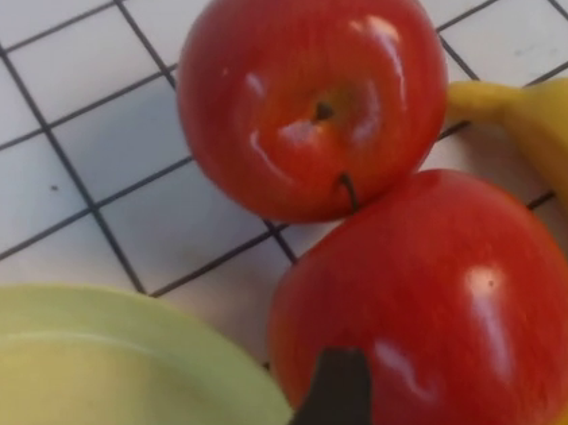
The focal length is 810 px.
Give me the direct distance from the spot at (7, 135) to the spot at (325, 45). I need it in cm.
15.8 cm or so.
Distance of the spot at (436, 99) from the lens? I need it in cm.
The spot at (436, 99) sits about 21.6 cm away.
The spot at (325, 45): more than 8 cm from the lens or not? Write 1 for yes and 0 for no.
1
